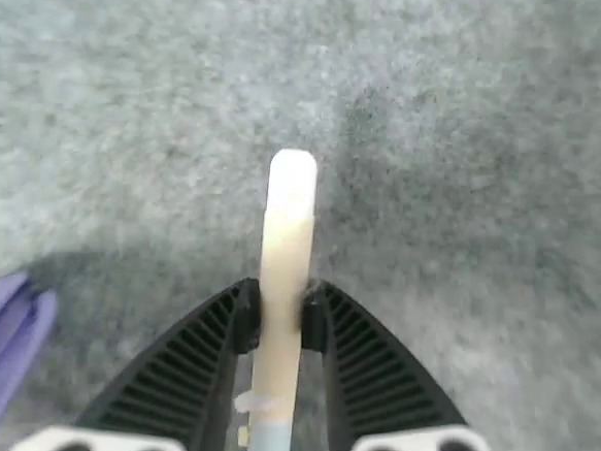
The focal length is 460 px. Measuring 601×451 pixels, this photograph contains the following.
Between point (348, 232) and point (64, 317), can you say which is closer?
point (348, 232)

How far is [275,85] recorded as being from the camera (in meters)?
0.138

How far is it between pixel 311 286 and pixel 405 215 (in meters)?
0.036

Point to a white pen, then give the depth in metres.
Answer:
(288,228), 0.120 metres

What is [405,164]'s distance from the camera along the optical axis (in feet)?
0.442

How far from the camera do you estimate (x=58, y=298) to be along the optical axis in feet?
0.525

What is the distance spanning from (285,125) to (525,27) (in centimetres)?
7.2

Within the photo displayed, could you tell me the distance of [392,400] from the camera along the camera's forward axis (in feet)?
0.284

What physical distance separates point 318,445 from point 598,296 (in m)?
0.096

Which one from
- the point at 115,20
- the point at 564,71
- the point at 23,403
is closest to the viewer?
the point at 564,71

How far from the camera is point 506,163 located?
0.130m

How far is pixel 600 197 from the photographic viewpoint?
0.416 feet

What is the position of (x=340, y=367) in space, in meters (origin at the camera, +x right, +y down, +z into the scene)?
(0.008, 0.029, 0.096)

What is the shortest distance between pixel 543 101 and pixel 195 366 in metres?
0.112

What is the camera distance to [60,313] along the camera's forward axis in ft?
0.527

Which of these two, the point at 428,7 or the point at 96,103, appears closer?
the point at 428,7

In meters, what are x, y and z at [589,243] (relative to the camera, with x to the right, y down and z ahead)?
(0.081, 0.005, 0.129)

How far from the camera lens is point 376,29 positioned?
131mm
